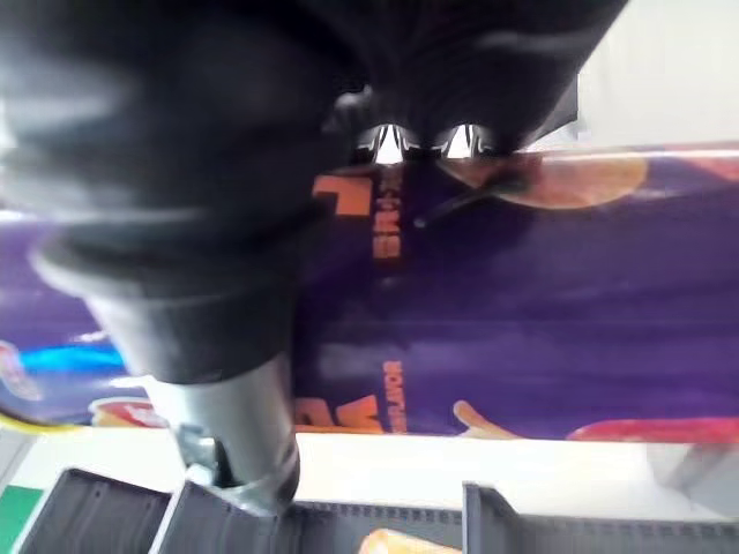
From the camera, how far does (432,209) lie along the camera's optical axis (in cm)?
7.5

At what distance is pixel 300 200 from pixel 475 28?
0.114 ft

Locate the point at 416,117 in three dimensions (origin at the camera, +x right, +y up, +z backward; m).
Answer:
(0.011, 0.034, -0.067)

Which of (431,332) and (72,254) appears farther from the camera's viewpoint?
(431,332)

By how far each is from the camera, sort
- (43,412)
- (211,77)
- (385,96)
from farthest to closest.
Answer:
(43,412) > (385,96) > (211,77)

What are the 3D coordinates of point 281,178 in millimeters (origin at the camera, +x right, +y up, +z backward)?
(-11, 16, -49)

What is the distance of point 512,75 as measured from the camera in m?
0.058

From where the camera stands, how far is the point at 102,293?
5.0 centimetres

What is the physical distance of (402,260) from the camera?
73 millimetres

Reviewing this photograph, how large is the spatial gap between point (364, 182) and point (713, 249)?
0.069 metres

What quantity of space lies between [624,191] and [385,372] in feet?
0.203

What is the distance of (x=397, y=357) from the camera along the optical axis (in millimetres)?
75

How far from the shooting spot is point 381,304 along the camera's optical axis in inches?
2.87

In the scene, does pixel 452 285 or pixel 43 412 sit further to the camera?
pixel 43 412

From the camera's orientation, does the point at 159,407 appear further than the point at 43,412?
No

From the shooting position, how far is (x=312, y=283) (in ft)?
0.247

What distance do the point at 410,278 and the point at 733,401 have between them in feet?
0.231

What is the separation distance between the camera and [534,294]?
6.9 centimetres

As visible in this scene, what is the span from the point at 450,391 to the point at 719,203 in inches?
2.53

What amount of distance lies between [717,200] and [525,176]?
3.6 cm

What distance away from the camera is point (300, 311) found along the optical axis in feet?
0.245

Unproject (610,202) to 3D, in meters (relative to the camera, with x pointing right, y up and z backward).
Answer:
(0.050, 0.018, -0.070)

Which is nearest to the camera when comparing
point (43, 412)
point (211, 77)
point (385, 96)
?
point (211, 77)
